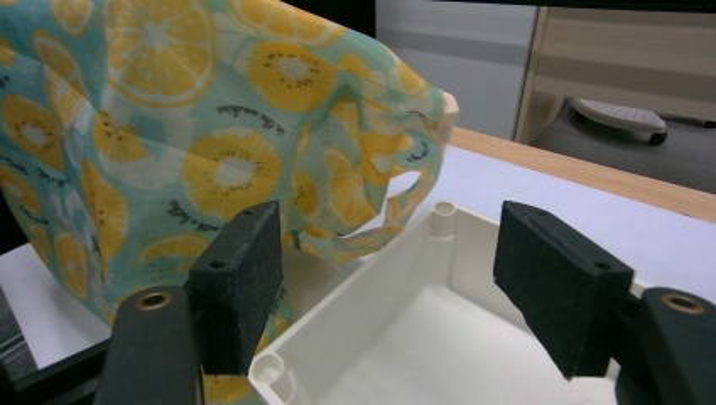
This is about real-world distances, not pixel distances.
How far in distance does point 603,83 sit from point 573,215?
1.135m

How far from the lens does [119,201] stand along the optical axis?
189mm

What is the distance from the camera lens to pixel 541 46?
4.309 feet

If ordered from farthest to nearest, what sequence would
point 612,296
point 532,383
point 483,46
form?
1. point 483,46
2. point 532,383
3. point 612,296

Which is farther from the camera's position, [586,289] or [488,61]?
[488,61]

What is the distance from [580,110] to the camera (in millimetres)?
1769

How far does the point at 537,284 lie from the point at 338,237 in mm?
178

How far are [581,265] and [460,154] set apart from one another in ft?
1.481

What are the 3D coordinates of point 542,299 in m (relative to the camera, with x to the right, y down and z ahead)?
(0.043, 0.022, 0.084)

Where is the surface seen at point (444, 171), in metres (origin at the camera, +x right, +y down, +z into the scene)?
(0.113, -0.040, 0.474)

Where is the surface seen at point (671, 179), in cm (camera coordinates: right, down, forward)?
(119.7, -8.6, 138.8)

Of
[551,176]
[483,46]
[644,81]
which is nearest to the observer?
[551,176]

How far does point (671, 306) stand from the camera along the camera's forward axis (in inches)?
2.43

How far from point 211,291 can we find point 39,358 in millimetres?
334

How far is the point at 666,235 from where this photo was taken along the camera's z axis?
352 mm

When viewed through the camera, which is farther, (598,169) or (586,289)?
(598,169)

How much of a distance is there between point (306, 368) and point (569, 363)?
0.602ft

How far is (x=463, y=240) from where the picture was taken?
11.49 inches

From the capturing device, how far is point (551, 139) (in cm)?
170.8

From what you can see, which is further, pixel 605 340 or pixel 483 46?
pixel 483 46

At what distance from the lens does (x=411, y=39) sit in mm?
1592

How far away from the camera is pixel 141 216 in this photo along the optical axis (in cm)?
19.4

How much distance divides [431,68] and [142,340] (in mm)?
1697
